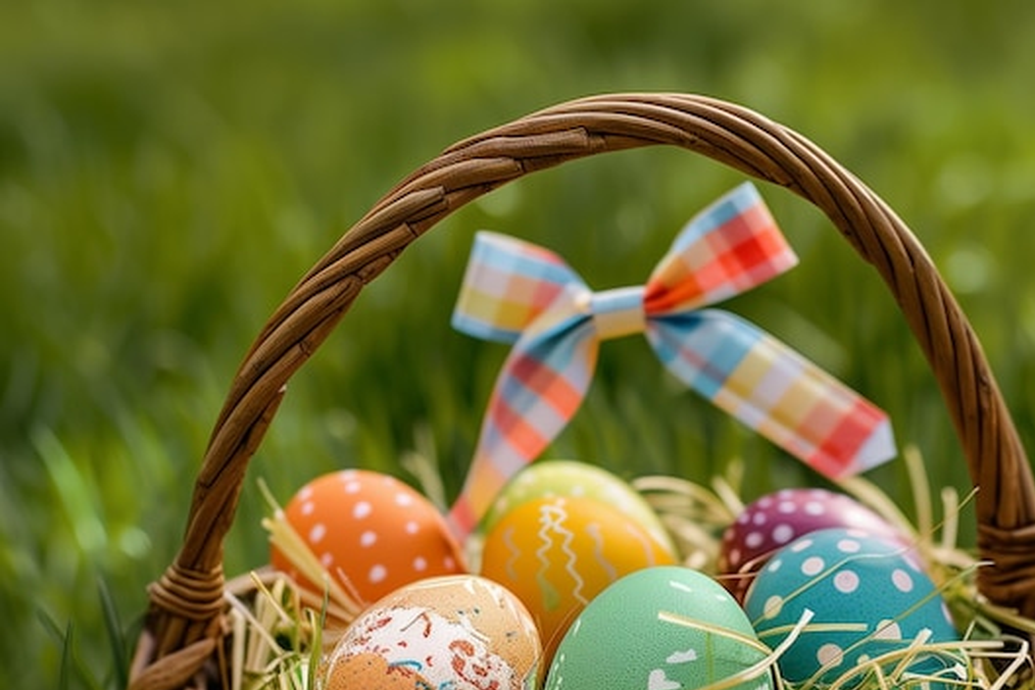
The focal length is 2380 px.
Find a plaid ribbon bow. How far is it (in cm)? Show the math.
Pixel: (675, 336)
Opposite edges: (455, 324), (887, 418)
Apparent span = √((887 - 455)² + (418 - 324)²) = 442 px
True span ≈ 10.5 cm
Distance = focal length × true span / apparent span = 2380 × 10.5 / 442 = 56.5 cm
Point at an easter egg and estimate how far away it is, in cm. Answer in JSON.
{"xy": [432, 681], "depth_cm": 48.4}
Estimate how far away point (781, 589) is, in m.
0.52
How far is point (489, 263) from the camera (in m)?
0.58
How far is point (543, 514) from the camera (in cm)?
55.1
